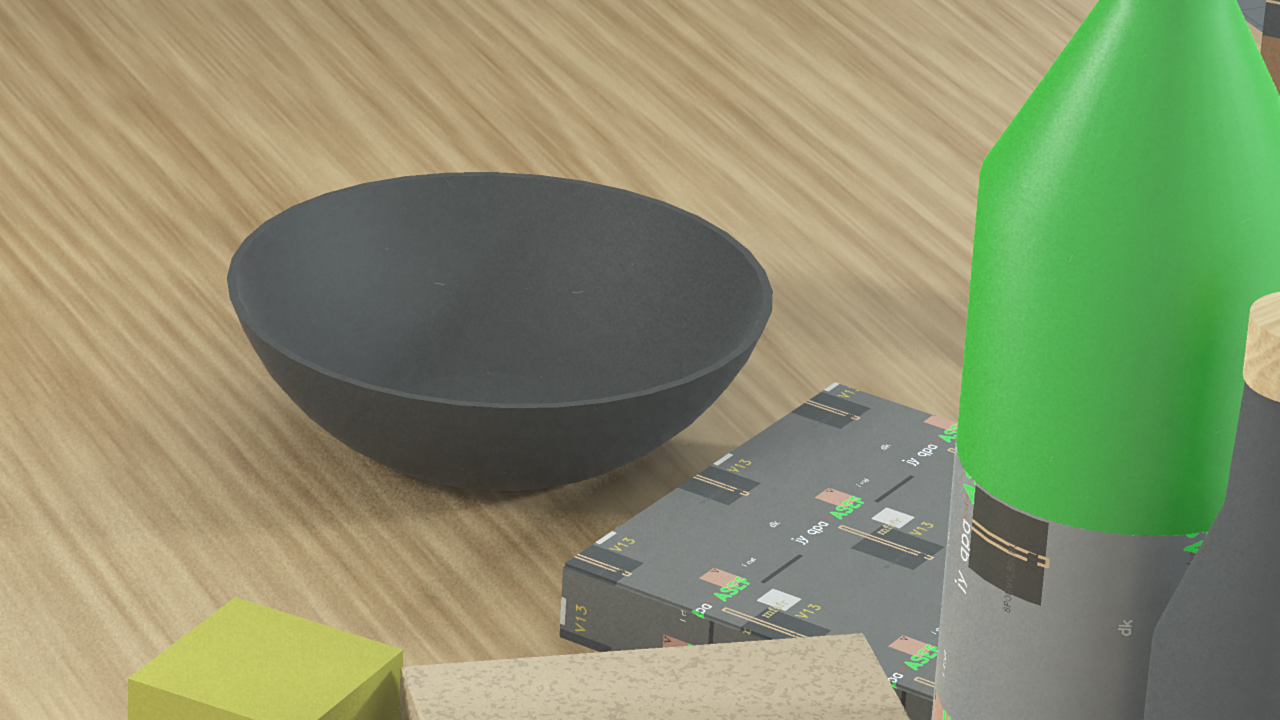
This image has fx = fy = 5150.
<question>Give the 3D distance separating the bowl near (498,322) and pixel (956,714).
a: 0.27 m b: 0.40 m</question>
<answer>b</answer>
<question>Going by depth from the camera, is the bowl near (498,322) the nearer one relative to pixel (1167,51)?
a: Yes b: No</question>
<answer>b</answer>
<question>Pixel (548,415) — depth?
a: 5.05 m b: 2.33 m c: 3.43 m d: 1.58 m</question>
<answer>d</answer>
